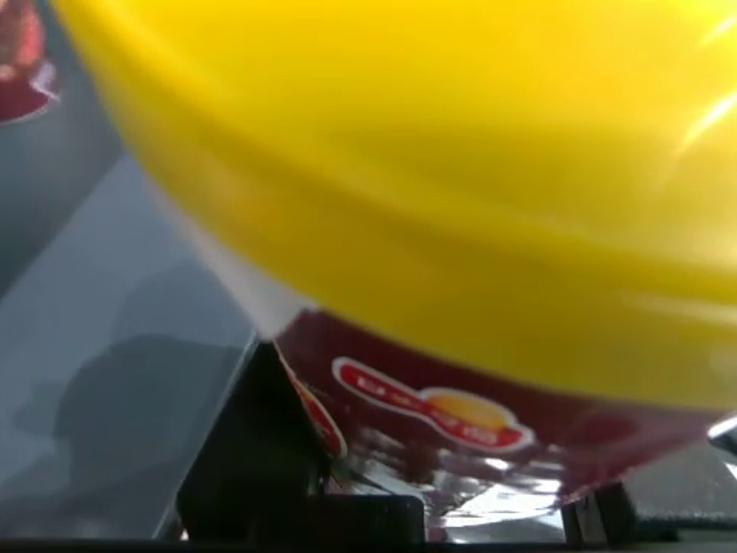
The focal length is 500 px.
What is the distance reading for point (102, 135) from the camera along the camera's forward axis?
0.297 meters

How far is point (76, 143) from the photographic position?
0.950 ft

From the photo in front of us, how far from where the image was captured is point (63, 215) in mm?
265

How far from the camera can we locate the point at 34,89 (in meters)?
0.293

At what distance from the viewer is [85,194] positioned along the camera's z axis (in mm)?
274

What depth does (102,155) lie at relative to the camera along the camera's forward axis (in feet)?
0.950

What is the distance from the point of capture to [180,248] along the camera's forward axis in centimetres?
27.7

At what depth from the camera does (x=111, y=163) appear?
0.290m
